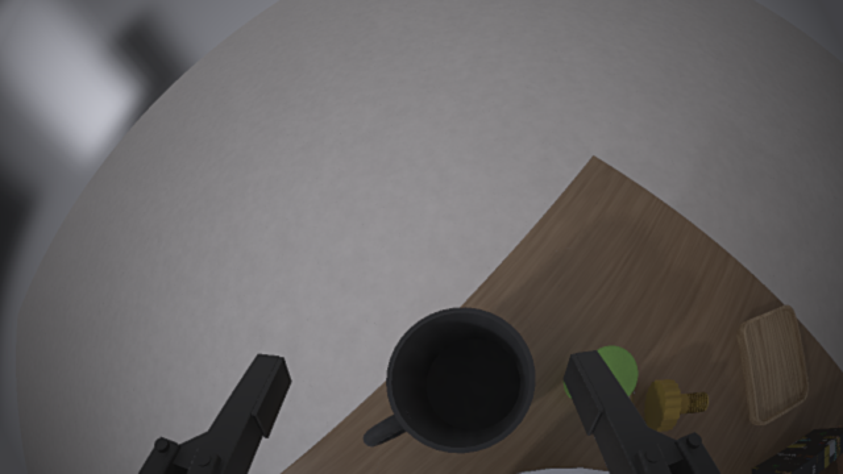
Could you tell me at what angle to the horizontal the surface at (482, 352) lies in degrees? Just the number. 0
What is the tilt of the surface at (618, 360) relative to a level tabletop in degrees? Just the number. 0
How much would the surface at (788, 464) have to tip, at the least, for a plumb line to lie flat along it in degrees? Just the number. 0
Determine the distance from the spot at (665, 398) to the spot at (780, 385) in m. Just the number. 0.155
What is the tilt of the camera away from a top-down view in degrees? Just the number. 30
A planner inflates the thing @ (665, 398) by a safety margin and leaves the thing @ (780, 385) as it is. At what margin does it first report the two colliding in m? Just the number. 0.059
